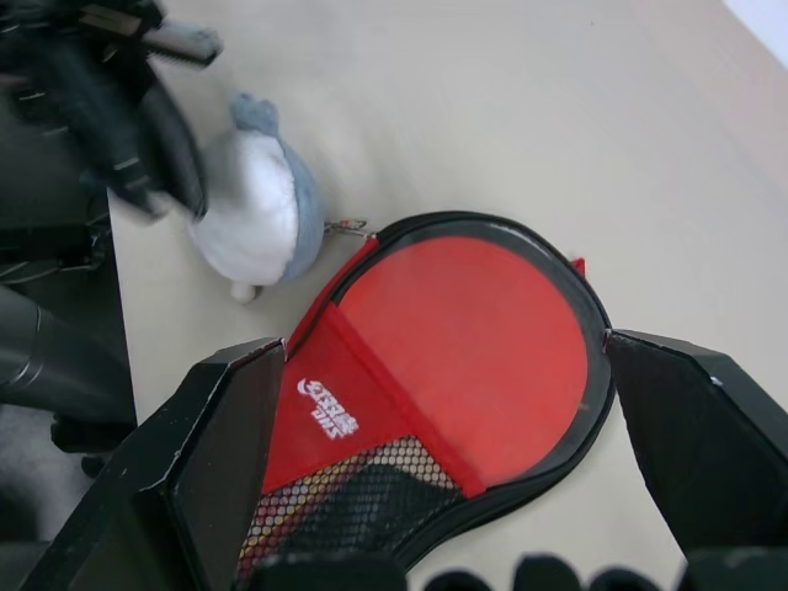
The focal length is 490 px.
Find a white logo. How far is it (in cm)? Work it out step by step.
Pixel: (330, 404)
Edge pixels: (300, 381), (348, 435)
Span in pixels = √((348 - 300)² + (435 - 381)²) = 72 px
True span ≈ 3.7 cm
Distance from the camera = focal length · true span / span in pixels = 490 · 3.7 / 72 = 25.2 cm
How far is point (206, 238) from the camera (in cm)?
24.7
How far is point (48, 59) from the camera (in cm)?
16.3
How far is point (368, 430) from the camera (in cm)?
24.9
